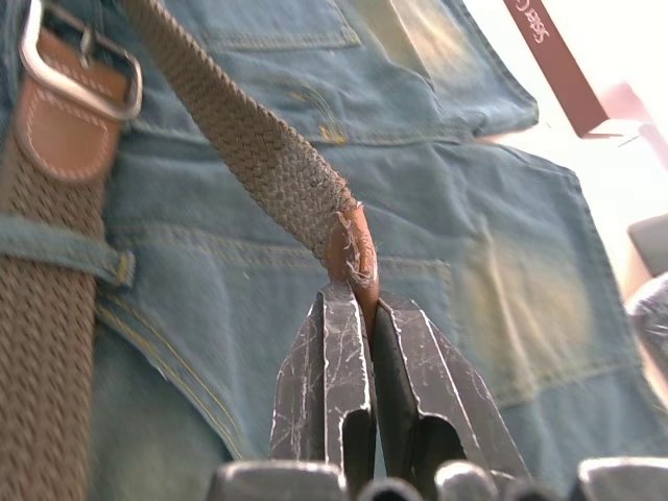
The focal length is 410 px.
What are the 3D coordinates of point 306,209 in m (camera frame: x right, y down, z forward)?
(-0.008, -0.012, 0.114)

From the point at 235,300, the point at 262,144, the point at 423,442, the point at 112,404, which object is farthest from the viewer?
the point at 235,300

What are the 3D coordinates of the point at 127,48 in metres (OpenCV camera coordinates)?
(-0.102, -0.100, 0.201)

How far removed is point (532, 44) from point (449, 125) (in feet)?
0.900

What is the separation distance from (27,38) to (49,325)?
0.117 m

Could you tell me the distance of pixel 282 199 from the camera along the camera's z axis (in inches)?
4.62

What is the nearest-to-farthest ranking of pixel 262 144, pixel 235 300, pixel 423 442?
pixel 423 442 → pixel 262 144 → pixel 235 300

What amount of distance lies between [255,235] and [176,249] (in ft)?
0.133

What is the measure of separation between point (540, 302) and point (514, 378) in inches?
3.06

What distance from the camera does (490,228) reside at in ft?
1.047

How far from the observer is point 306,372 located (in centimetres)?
6.6

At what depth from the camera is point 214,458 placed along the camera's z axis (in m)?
0.164

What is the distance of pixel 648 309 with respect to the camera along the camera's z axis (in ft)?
1.207

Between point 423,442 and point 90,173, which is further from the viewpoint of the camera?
point 90,173

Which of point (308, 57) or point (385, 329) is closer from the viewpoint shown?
point (385, 329)

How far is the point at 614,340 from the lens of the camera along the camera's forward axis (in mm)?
345

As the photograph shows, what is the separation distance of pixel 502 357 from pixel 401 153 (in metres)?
0.155

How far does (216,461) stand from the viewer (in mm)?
164

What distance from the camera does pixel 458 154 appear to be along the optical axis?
332mm

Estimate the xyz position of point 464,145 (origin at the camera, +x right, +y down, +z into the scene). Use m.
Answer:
(0.110, -0.089, 0.343)

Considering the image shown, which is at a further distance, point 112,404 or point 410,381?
point 112,404

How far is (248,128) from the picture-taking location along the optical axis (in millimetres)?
118

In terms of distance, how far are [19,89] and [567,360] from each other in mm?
365
